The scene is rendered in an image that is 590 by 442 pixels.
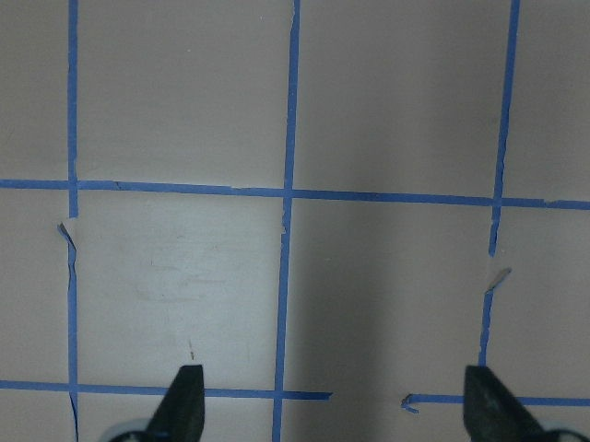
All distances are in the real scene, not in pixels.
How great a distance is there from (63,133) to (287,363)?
0.36m

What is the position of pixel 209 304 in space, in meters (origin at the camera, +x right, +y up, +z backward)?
(-0.101, -0.094, -0.494)

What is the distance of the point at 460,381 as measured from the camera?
1.677ft

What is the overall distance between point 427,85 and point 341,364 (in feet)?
1.10

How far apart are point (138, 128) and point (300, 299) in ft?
0.87

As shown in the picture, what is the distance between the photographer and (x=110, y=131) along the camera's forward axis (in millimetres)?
471

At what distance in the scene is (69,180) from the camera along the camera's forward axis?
476 millimetres

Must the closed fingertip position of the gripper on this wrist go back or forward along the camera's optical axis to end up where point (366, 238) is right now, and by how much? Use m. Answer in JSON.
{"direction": "forward", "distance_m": 0.330}

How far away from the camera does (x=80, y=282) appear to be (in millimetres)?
488

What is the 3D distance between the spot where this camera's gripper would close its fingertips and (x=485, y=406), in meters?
0.05

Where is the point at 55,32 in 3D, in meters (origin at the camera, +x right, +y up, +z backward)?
(-0.261, 0.205, -0.459)

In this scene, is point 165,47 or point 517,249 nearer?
point 165,47

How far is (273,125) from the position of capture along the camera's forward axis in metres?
0.47

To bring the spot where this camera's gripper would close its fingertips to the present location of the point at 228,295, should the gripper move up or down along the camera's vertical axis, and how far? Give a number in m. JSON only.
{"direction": "down", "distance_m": 0.026}

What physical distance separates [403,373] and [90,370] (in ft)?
1.20

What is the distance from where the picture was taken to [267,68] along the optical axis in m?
0.47

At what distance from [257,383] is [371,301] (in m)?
0.17

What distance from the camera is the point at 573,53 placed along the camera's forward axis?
1.560 ft

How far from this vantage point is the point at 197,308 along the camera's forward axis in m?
0.49

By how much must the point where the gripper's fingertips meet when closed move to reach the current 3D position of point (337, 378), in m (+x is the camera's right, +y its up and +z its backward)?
(0.035, -0.127, -0.346)

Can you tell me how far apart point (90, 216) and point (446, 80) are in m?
0.43

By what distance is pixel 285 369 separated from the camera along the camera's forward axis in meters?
0.50

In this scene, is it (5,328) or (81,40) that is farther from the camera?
(5,328)

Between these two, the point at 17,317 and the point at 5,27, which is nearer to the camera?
the point at 5,27

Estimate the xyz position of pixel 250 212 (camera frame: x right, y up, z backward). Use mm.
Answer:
(-53, 12, -484)
